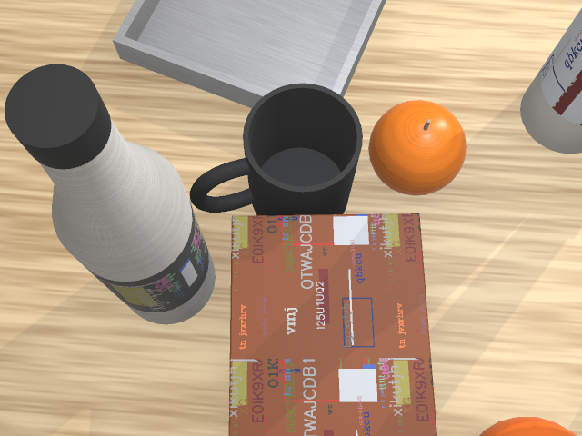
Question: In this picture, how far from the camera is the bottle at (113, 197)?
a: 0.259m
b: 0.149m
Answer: a: 0.259m

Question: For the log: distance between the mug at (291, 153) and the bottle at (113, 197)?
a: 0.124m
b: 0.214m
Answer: b: 0.214m

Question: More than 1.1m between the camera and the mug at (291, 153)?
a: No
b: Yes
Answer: a: No

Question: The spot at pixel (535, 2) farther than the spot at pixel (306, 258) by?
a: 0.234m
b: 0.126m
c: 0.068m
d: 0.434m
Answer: b: 0.126m

